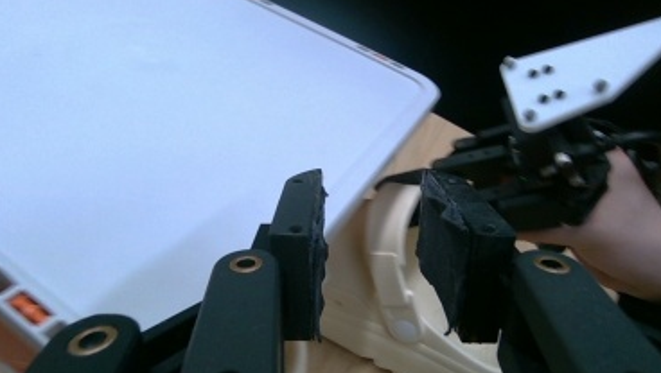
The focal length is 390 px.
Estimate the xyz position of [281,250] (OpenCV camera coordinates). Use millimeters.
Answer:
(-10, 13, 76)

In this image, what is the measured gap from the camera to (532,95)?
0.199 metres

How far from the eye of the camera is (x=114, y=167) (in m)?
0.146

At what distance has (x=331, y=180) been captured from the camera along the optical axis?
6.59 inches

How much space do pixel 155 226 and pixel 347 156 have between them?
88mm

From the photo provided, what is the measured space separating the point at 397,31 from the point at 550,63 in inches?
34.26

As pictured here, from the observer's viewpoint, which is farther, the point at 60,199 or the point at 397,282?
the point at 397,282

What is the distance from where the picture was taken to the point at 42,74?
17.2cm

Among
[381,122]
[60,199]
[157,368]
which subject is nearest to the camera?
[157,368]

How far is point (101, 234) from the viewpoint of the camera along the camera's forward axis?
12.5 centimetres

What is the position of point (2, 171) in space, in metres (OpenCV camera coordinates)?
(-0.112, -0.005, 0.133)

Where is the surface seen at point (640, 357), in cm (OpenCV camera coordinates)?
(4.0, 2.2, 4.9)

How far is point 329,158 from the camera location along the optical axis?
0.179m

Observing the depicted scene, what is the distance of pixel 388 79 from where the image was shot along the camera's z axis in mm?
249

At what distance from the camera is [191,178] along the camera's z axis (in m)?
0.152

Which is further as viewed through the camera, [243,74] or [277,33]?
[277,33]

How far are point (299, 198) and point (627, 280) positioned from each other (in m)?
0.261

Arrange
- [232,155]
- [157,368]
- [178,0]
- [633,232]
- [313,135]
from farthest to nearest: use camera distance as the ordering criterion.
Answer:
[178,0]
[633,232]
[313,135]
[232,155]
[157,368]

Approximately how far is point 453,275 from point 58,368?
0.070 m

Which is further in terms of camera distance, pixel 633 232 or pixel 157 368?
pixel 633 232

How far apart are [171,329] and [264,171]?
0.335ft

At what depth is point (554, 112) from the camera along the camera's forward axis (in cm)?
19.0

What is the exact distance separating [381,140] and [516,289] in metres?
0.134
